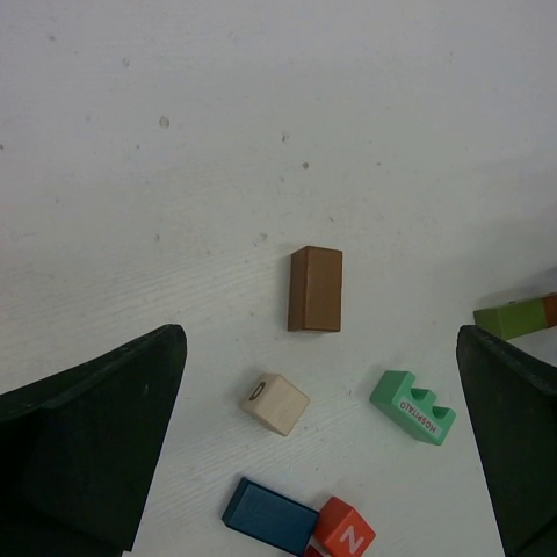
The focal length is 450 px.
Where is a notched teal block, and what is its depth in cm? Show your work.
Pixel: (413, 406)
Endpoints: (380, 379), (447, 433)
Apparent size = sqrt((447 - 380)**2 + (433 - 379)**2) = 86 px
True size ~ 6.7 cm
Depth = focal length * true size / apparent size = 450 * 6.7 / 86 = 35.1 cm
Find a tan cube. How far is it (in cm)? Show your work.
Pixel: (275, 404)
Endpoints: (254, 388), (298, 418)
Apparent size = sqrt((298 - 254)**2 + (418 - 388)**2) = 53 px
True size ~ 3.7 cm
Depth = focal length * true size / apparent size = 450 * 3.7 / 53 = 31.4 cm
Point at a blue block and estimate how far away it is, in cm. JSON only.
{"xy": [270, 516], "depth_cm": 30.1}
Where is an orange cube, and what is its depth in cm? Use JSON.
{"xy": [345, 532], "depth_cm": 30.4}
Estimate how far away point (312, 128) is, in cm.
37.3
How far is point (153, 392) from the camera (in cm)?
12.2
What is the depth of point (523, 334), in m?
0.42
